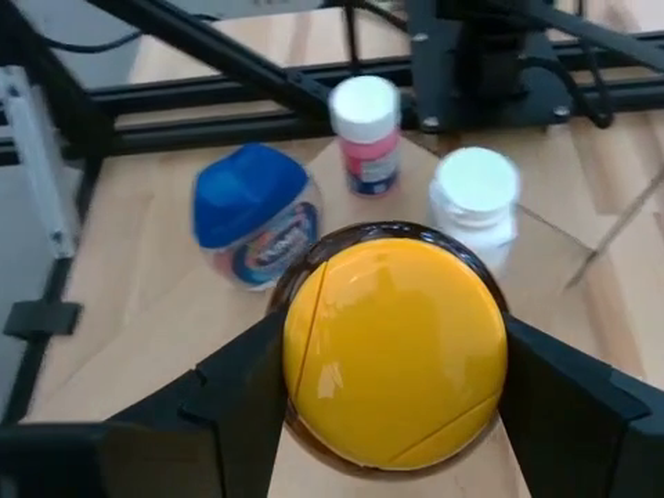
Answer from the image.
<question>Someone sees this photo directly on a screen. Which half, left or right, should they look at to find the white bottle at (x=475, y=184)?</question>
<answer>right</answer>
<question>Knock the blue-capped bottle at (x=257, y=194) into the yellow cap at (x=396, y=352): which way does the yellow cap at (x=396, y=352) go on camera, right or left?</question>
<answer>right</answer>
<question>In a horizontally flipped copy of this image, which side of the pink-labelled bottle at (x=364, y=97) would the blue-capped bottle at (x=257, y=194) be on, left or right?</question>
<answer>right</answer>
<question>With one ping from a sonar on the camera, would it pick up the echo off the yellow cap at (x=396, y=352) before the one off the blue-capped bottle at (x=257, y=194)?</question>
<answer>yes</answer>
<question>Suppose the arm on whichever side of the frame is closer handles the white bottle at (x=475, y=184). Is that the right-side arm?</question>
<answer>yes</answer>
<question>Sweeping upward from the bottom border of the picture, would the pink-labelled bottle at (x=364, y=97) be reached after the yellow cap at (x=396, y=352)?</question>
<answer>yes</answer>
